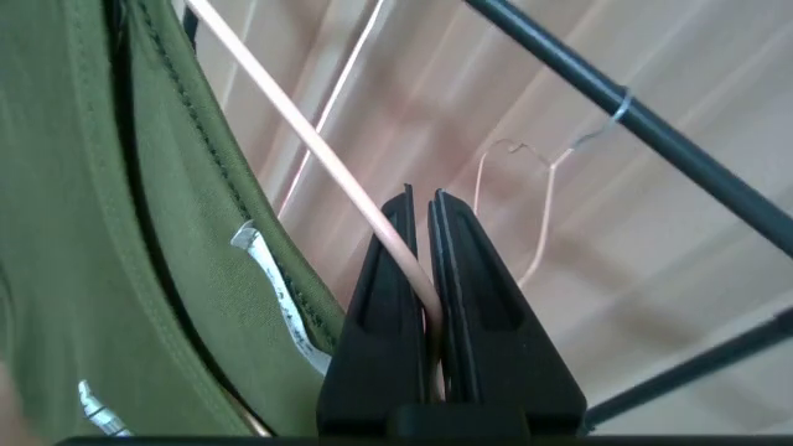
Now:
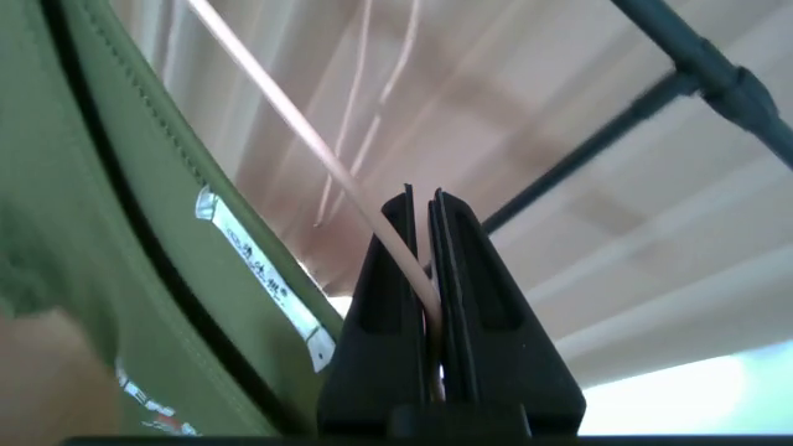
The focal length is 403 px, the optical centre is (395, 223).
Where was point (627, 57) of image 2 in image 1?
[745, 239]
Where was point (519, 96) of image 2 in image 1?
[623, 263]
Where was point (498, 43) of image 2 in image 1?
[603, 215]
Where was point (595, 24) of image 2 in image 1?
[707, 207]
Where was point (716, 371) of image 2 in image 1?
out of view
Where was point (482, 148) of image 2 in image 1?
[580, 307]
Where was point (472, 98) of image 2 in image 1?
[573, 260]
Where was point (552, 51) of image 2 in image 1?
[660, 226]
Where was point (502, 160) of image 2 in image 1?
[601, 321]
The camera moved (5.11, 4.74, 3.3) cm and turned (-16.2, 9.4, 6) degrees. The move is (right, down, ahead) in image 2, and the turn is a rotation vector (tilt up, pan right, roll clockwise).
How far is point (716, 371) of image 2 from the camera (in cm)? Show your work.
Match in image 1: out of view, so can't triangulate
Depth: about 79.3 cm
